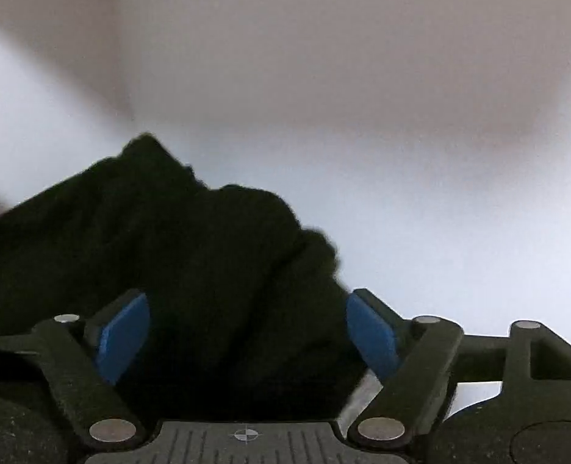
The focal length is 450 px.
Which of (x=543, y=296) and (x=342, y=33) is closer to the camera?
(x=543, y=296)

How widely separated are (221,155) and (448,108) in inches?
7.52

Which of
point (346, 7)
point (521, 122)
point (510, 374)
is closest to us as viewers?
point (510, 374)

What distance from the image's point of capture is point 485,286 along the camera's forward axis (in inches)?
8.79

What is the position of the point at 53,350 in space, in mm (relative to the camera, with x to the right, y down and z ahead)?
(-44, 24, 78)

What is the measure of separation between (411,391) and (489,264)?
0.556 ft

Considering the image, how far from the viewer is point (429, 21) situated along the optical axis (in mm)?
198

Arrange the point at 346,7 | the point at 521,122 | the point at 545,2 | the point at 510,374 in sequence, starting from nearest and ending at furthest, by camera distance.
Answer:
1. the point at 510,374
2. the point at 545,2
3. the point at 521,122
4. the point at 346,7

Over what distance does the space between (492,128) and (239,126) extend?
183mm

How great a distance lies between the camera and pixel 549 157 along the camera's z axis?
179 millimetres

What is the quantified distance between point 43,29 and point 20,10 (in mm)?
31

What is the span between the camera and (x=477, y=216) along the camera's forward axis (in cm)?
21.5

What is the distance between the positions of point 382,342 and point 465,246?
13.9 centimetres

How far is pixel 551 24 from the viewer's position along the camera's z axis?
0.513 ft

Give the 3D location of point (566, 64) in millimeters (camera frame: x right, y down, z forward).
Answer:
(121, -67, 158)

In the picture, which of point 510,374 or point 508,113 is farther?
point 508,113

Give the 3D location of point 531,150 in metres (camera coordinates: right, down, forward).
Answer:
(0.112, -0.034, 0.185)

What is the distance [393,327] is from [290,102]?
0.673 feet

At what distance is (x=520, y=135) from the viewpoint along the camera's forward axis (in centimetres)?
18.6

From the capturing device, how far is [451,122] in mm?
209

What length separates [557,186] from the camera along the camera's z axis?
18.0cm

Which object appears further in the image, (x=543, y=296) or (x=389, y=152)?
(x=389, y=152)

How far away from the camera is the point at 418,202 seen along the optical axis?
0.238 metres
